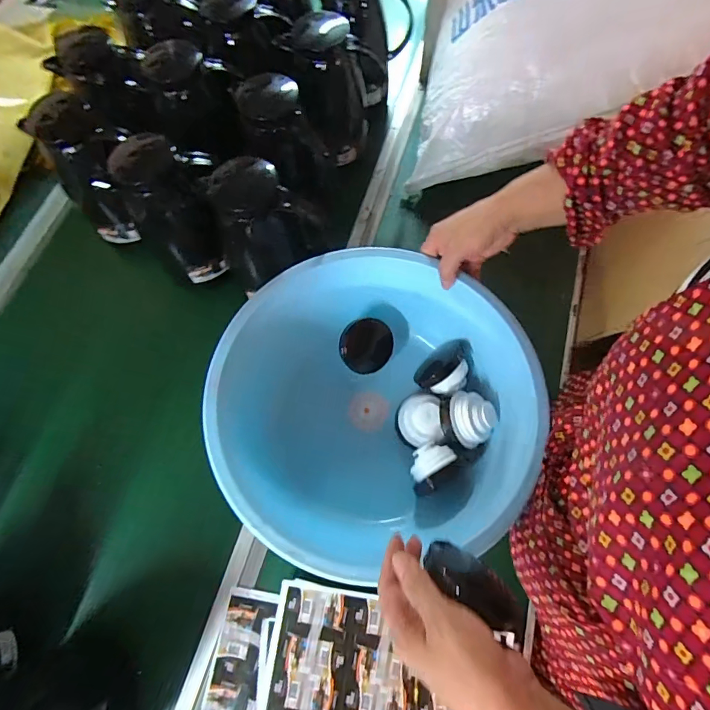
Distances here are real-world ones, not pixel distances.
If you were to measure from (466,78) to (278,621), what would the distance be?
0.754 meters

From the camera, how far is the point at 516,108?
59.4 centimetres

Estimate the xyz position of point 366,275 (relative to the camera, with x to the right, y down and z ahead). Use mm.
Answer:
(15, -104, 543)

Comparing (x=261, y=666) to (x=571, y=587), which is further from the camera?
(x=261, y=666)

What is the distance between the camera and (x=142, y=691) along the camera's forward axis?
0.532 m

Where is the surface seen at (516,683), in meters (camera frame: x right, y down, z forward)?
(0.103, 0.209, 0.266)

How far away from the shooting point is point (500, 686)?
0.258 metres

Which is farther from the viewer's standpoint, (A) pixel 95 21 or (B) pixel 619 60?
(A) pixel 95 21

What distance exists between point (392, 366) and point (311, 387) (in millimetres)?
123

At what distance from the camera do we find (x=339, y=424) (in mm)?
569

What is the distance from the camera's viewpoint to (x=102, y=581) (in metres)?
0.600

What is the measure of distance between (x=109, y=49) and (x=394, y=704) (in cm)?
91.1

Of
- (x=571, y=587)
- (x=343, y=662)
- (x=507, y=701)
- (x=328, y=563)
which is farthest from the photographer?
(x=343, y=662)

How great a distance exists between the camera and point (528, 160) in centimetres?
66.9

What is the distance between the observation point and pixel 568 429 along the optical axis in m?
0.411

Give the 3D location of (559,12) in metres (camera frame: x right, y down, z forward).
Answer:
(0.264, -0.442, 0.539)

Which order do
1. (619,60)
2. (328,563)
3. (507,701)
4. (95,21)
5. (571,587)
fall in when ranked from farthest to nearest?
(95,21) → (619,60) → (328,563) → (571,587) → (507,701)

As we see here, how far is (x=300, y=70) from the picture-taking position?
0.655 metres

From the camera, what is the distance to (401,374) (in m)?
0.605

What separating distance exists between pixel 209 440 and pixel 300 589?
0.221 m

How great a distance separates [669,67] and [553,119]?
135mm

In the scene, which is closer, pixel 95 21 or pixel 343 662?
pixel 343 662

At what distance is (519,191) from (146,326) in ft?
2.274
